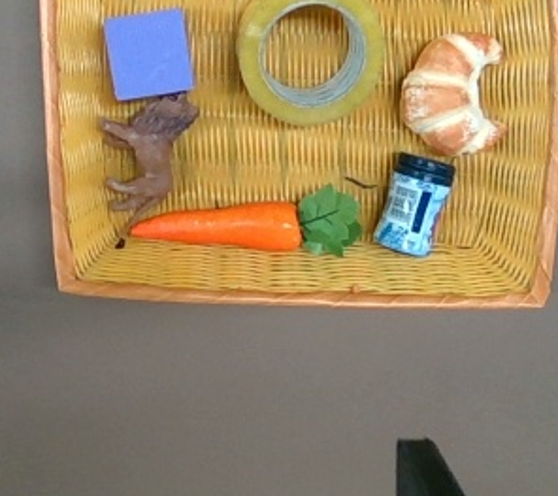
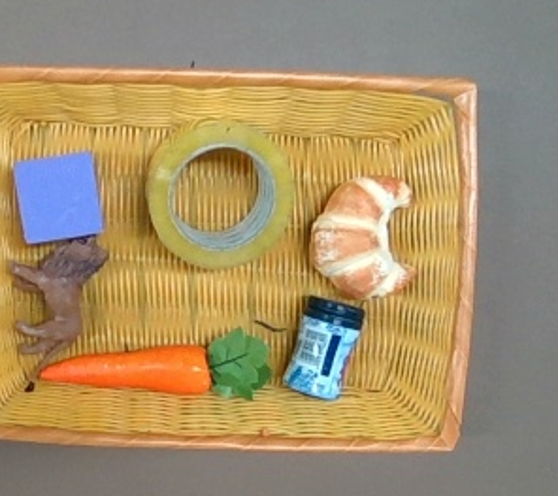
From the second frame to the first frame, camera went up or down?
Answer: down
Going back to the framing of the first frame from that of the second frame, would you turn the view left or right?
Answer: left
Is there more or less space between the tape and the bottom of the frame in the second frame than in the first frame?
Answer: less
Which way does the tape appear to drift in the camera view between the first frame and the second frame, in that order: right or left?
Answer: left
